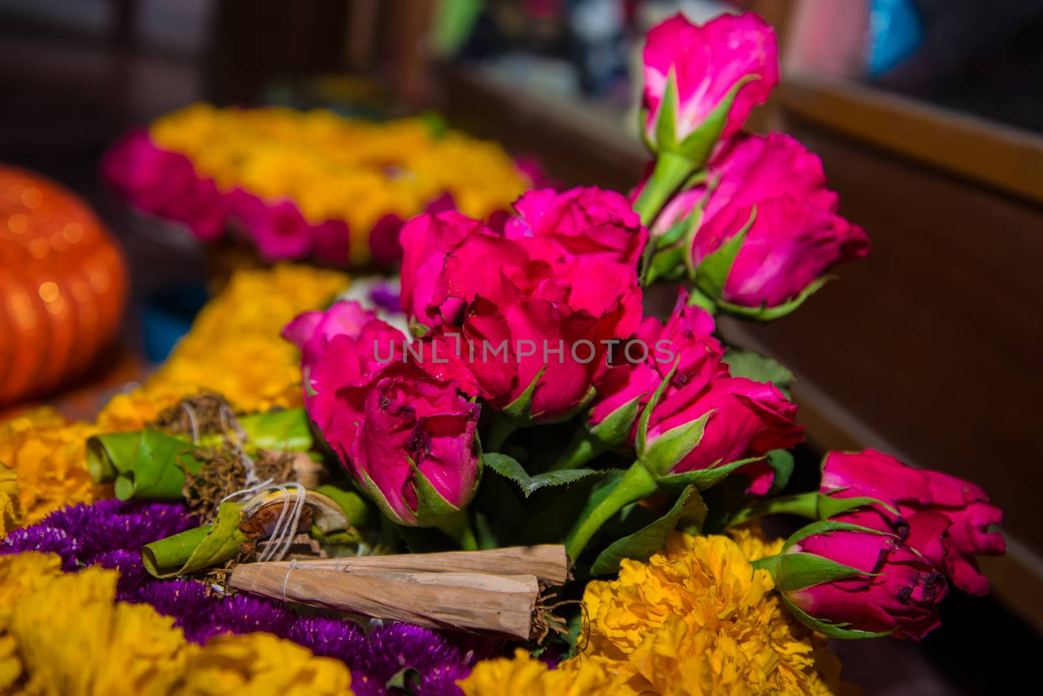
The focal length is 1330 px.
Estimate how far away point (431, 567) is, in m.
0.288
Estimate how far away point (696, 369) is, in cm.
27.6
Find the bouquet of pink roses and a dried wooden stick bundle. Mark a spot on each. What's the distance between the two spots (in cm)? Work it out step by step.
Bouquet of pink roses: at (628, 379), depth ≈ 28.0 cm
Dried wooden stick bundle: at (404, 595), depth ≈ 28.3 cm
Offset in the image plane ≈ 6.6 cm
Depth offset = 28.3 − 28.0 = 0.3 cm
Distance = √(offset in the image plane² + depth offset²) = √(6.6² + 0.3²) = 6.6 cm
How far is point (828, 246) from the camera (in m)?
0.297
